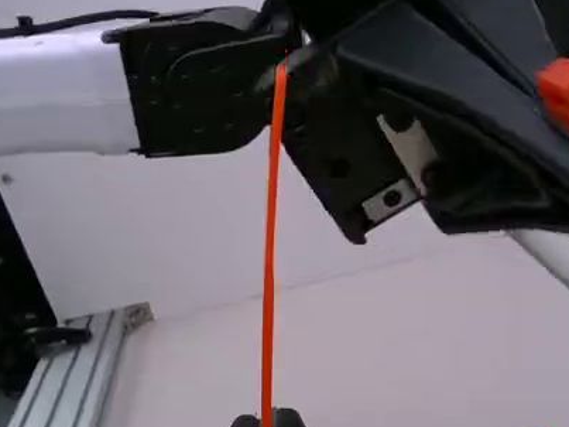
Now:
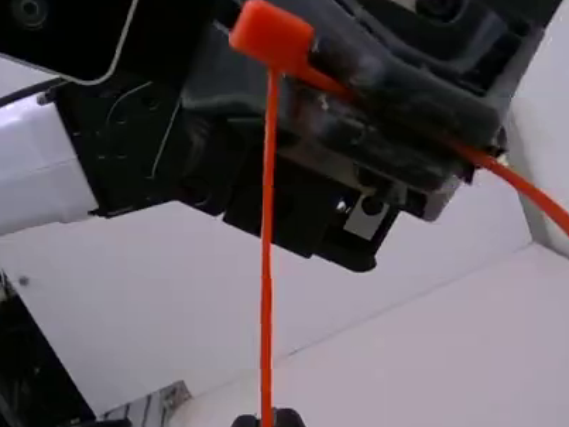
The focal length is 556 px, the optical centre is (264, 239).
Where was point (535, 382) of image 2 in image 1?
[479, 369]
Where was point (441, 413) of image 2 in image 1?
[387, 380]
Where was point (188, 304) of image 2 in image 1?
[167, 231]
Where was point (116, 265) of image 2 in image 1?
[103, 179]
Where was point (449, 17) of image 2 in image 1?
moved
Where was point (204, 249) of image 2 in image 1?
[192, 181]
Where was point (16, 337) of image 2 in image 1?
out of view
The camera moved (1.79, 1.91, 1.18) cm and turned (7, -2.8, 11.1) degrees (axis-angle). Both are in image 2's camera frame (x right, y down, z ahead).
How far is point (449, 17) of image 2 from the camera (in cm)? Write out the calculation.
Match in image 1: it moved, so can't triangulate
Depth by eye ≈ 11.3 cm
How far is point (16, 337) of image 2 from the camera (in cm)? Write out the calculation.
Match in image 1: out of view, so can't triangulate
Depth by eye ≈ 184.5 cm
